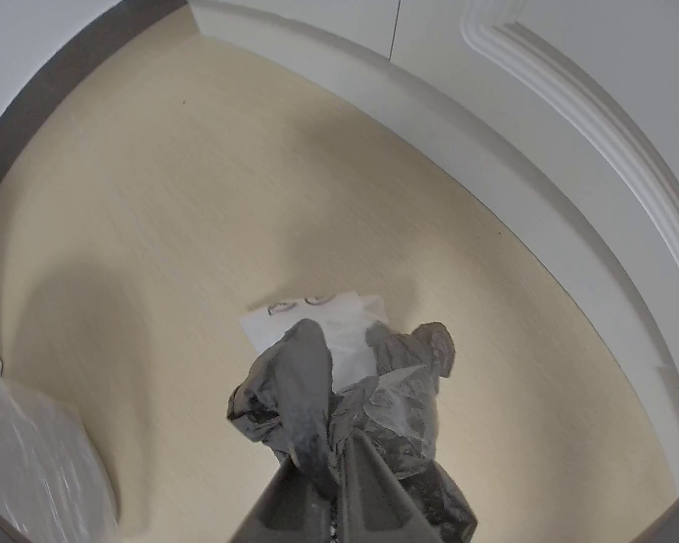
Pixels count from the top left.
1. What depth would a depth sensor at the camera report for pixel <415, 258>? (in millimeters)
232mm.
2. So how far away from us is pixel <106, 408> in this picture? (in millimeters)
187mm.
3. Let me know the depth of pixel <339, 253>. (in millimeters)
231mm.
